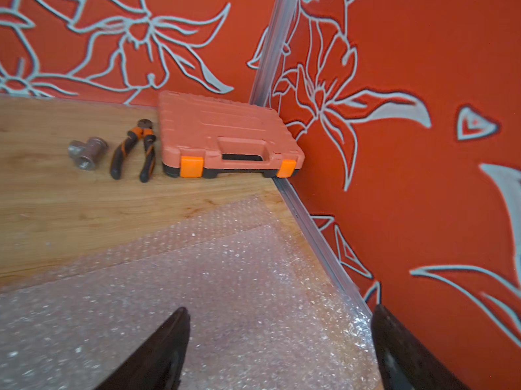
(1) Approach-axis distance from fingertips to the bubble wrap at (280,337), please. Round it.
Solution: Around 10cm
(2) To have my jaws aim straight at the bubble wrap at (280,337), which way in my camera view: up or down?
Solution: Down
